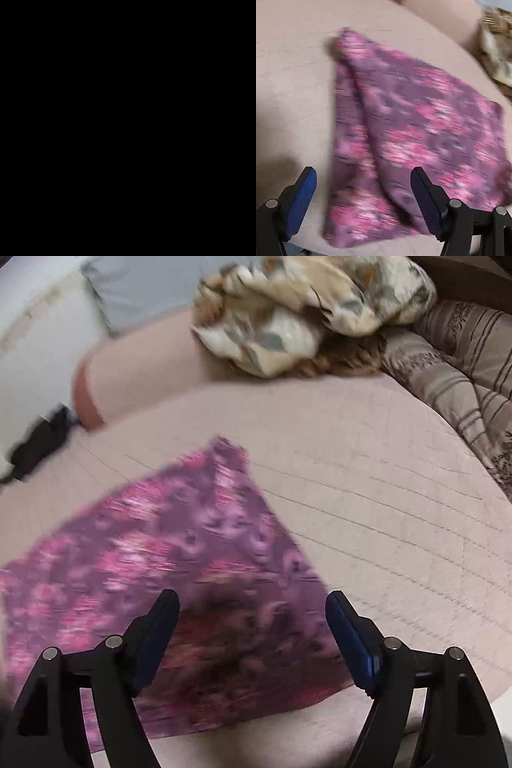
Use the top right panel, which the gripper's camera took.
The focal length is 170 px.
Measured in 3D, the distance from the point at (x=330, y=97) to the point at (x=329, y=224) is 157 mm.
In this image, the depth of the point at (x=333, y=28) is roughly 280 mm.
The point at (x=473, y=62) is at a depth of 578 mm.
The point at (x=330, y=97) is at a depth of 214 mm.
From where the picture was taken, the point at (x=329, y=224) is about 149 mm away.
